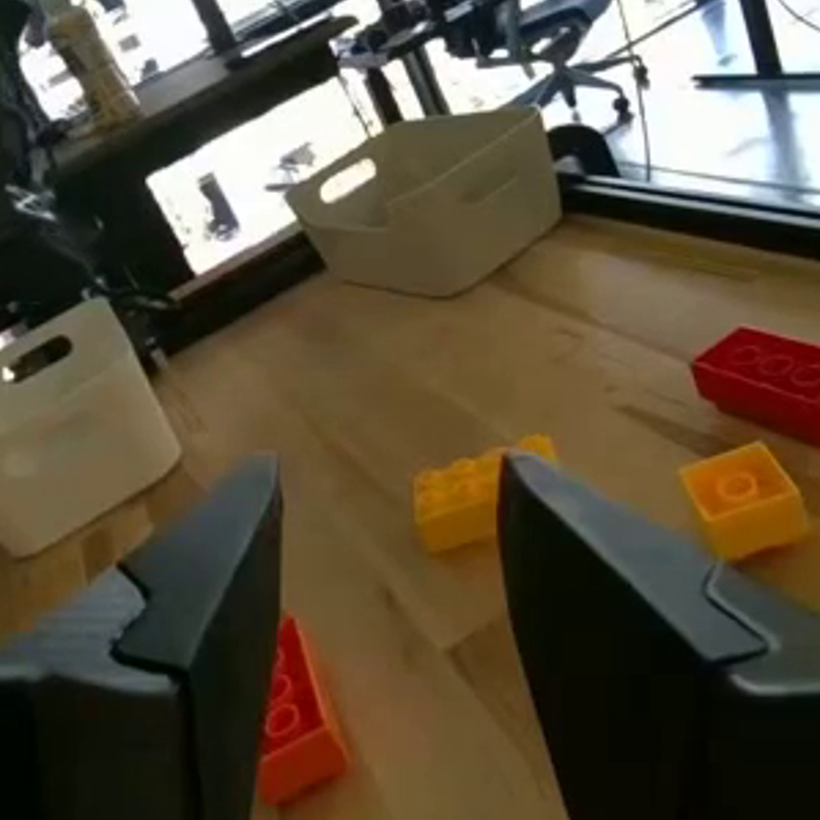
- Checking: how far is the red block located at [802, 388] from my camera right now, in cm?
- ~33.9 cm
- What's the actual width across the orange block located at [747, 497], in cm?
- ~3.3 cm
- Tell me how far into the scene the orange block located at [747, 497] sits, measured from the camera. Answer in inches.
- ~11.9 in
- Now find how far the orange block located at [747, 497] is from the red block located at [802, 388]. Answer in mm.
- ~64 mm
